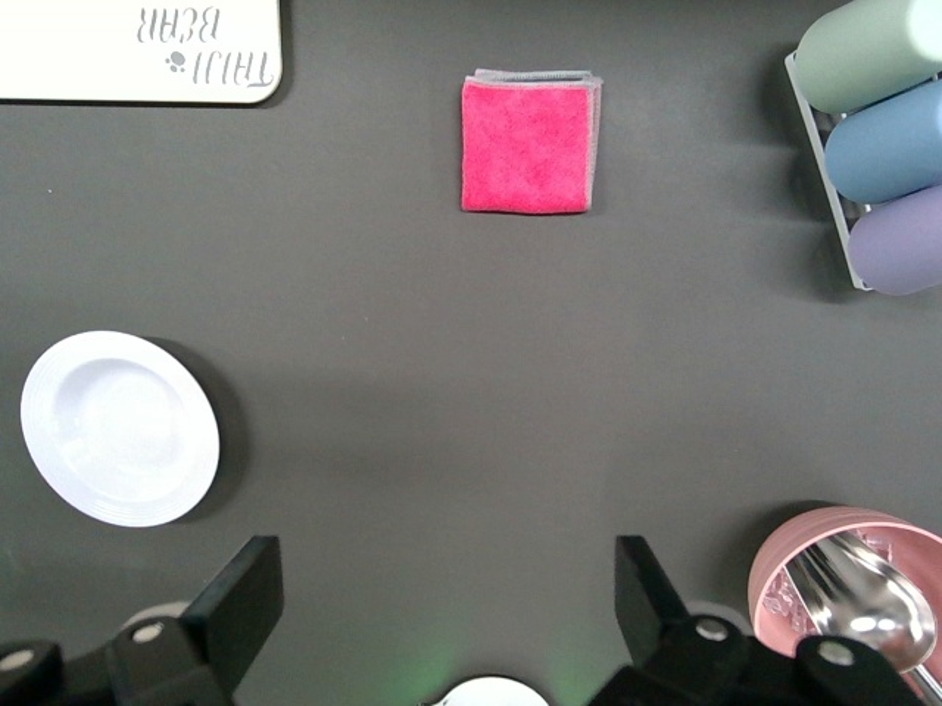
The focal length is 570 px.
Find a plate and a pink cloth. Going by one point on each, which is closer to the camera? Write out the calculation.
Plate: pixel (119, 422), depth ≈ 62.4 cm
Pink cloth: pixel (527, 124), depth ≈ 51.0 cm
Depths: 51.0 < 62.4
Answer: pink cloth
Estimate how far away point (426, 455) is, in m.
0.603
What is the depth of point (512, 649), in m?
0.639
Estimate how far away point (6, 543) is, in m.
0.680
